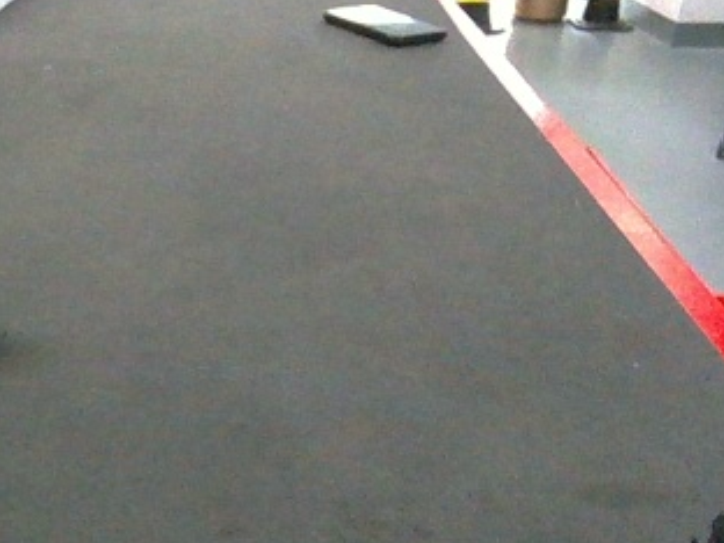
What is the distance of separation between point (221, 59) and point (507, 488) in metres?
0.751

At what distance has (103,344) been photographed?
519 mm

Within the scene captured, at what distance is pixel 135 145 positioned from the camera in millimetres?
815

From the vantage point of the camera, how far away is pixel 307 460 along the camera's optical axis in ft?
1.460

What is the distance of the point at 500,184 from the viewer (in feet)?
2.593

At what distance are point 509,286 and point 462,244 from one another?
0.220 feet

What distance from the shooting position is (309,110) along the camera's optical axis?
92.7 centimetres

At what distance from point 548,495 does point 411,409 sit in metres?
0.085

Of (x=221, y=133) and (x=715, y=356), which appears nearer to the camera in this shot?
(x=715, y=356)

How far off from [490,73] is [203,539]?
0.783 m

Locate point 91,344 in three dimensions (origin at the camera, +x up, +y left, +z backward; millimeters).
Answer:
(-42, 155, -518)

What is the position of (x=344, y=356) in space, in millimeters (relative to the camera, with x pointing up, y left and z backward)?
(-49, 11, -533)

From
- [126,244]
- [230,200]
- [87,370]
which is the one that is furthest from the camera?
[230,200]

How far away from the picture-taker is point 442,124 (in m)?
0.913

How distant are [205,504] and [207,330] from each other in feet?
0.499

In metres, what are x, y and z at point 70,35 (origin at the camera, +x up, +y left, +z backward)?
(0.289, 0.357, -1.122)

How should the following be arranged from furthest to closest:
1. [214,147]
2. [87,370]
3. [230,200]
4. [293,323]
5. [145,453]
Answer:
[214,147], [230,200], [293,323], [87,370], [145,453]

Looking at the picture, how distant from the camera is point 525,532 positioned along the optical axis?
1.362ft

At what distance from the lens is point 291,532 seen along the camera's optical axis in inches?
15.71

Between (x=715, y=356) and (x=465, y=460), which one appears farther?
(x=715, y=356)

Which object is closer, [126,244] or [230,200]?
[126,244]

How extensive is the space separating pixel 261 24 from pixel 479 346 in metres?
0.785

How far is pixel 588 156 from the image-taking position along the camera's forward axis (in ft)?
2.780
